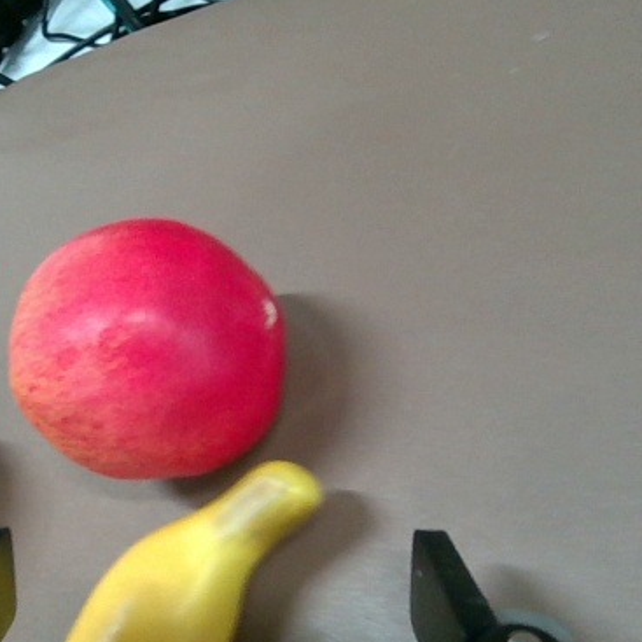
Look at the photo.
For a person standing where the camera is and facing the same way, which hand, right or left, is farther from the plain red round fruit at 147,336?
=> right
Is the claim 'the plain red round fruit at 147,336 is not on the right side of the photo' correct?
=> yes
